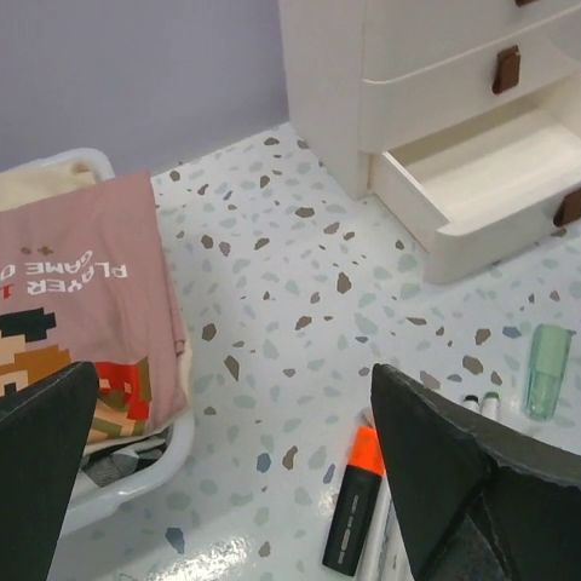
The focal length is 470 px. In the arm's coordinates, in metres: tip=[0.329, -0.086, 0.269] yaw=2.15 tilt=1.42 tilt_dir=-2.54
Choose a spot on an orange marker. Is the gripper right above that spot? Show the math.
Orange marker: pixel (364, 471)
Where the gripper would land: (301, 506)
Gap right in the picture ≈ 0.051 m
Gap up in the picture ≈ 0.021 m
Picture right, in the arm's axes = (cos(yaw), sin(yaw)) = (cos(2.15), sin(2.15)) = (-0.547, 0.837)
Picture up, in the arm's axes = (-sin(yaw), cos(yaw)) = (-0.837, -0.547)
Move = gap right × picture right + gap up × picture up = 0.051 × (-0.547, 0.837) + 0.021 × (-0.837, -0.547) = (-0.045, 0.031) m
Goal = tip + move = (0.329, -0.086) + (-0.045, 0.031) = (0.284, -0.055) m
Distance to move = √((-0.045)² + 0.031²) = 0.055 m
Lined up (within 0.02 m)? 0.055 ≥ 0.02, so no
